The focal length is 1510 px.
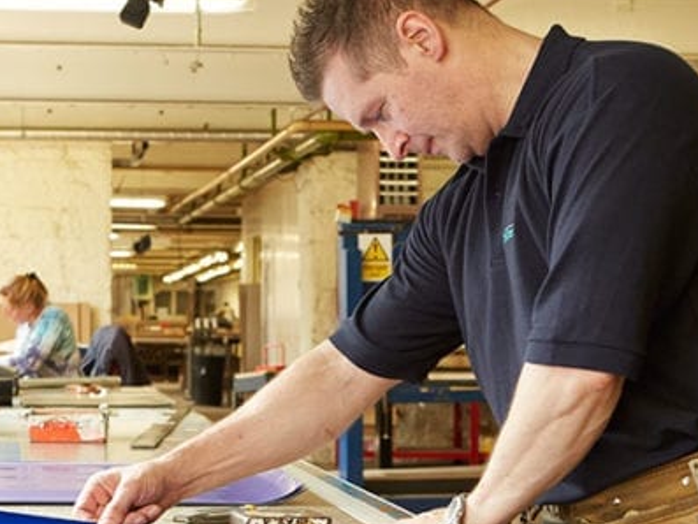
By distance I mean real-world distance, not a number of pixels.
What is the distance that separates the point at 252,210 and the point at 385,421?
39.2 ft

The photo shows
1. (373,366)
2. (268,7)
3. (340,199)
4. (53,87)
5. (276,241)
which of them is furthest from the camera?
(276,241)

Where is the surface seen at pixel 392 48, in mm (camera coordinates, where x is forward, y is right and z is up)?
(1986, 56, 276)

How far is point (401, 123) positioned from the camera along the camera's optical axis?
206 centimetres

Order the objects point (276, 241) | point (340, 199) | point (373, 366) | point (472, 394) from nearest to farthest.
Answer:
point (373, 366)
point (472, 394)
point (340, 199)
point (276, 241)

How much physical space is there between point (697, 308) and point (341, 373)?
0.65 metres

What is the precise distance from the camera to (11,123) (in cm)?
1418

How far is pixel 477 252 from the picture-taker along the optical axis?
209cm

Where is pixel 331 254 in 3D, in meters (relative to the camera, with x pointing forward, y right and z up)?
(14.06, -0.17, 0.07)

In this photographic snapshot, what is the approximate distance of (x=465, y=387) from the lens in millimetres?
6359

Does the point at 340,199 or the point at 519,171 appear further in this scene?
the point at 340,199

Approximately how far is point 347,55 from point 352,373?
1.66ft

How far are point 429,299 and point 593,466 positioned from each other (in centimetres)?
49

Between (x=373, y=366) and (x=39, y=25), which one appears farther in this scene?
(x=39, y=25)

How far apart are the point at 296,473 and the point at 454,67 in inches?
37.9

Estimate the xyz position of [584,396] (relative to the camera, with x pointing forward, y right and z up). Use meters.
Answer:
(1.66, 0.26, -0.15)

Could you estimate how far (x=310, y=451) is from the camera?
91.3 inches

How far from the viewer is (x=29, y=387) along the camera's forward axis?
6050mm

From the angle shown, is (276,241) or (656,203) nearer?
(656,203)

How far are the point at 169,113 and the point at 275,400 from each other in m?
11.7

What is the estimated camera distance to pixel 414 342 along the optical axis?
227 centimetres

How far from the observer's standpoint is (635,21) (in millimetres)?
9573

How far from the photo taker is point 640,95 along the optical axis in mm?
1752
